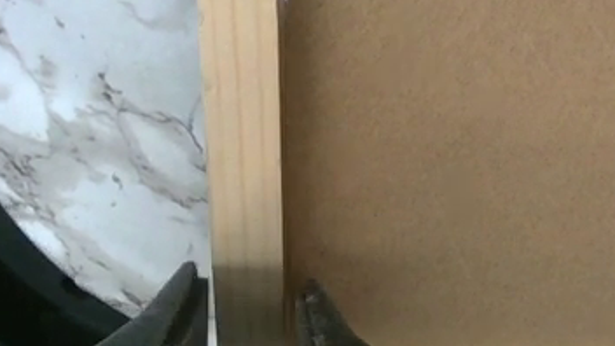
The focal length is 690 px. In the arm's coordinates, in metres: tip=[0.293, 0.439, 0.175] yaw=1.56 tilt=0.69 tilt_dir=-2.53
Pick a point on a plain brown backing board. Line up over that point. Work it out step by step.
Plain brown backing board: pixel (559, 76)
Spot straight below the gripper: (256, 293)
Offset right in the image: about 0.055 m
Offset up in the image: about 0.046 m
Image right, in the arm's axes = (cos(yaw), sin(yaw)) = (cos(1.56), sin(1.56)) = (0.011, 1.000)
Image up, in the arm's axes = (-sin(yaw), cos(yaw)) = (-1.000, 0.011)
Move = offset right * image right + offset up * image up = 0.055 * (0.011, 1.000) + 0.046 * (-1.000, 0.011) = (-0.045, 0.056) m
Goal = tip + move = (0.293, 0.439) + (-0.045, 0.056) = (0.248, 0.495) m
Length of the move = sqrt((-0.045)^2 + 0.056^2) = 0.072 m
Lined up already (within 0.02 m)? 0.072 >= 0.02, so no
